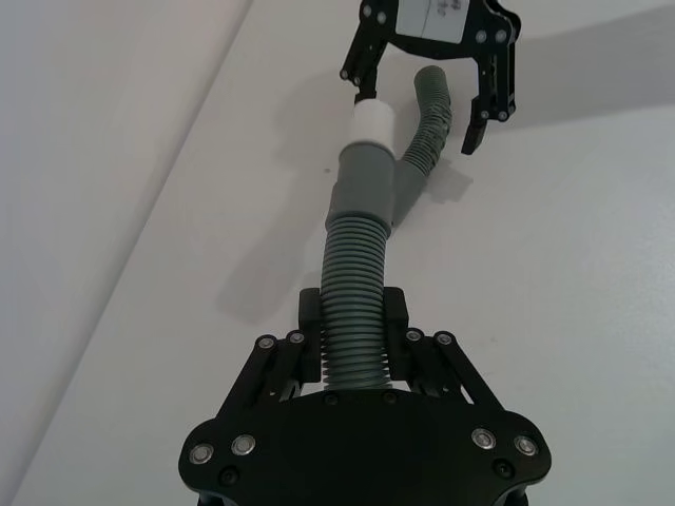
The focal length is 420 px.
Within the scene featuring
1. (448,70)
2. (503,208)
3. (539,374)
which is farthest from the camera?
(448,70)

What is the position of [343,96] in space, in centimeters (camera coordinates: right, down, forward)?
(0.6, -15.1, 39.5)

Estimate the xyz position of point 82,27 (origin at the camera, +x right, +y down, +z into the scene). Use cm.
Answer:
(-20.4, -18.2, 33.0)

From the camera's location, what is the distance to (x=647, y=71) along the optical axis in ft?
1.08

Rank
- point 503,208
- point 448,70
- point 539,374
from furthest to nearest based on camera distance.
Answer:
point 448,70, point 503,208, point 539,374

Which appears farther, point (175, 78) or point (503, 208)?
point (175, 78)

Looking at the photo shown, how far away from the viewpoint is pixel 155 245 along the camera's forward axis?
34.6cm

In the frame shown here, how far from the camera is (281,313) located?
0.29m

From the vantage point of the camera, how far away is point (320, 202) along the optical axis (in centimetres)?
33.6

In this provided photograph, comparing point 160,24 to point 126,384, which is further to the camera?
point 160,24

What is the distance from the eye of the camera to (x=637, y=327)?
243mm

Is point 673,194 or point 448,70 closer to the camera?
point 673,194

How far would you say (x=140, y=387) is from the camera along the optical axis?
0.28 m

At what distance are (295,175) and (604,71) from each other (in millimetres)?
271

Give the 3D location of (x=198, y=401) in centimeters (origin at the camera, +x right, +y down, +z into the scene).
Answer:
(-9.0, 9.6, 27.1)

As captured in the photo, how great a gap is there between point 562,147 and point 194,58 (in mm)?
381

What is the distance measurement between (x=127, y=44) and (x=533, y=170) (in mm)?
366

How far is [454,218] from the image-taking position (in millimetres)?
304

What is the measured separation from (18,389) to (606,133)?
0.48 meters

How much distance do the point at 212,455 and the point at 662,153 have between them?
35.0cm

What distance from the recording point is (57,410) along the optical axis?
0.29 metres

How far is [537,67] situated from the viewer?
14.17 inches

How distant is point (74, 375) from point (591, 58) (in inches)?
19.08
